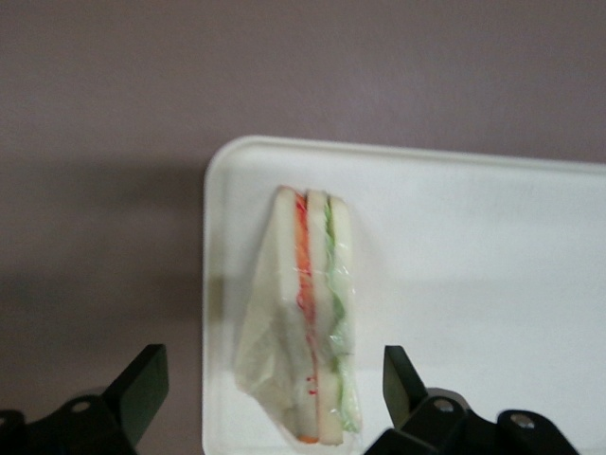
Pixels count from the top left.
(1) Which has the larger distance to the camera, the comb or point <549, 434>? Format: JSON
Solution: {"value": null}
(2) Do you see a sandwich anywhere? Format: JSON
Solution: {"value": true}
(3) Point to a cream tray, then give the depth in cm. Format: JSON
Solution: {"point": [474, 247], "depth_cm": 27.5}
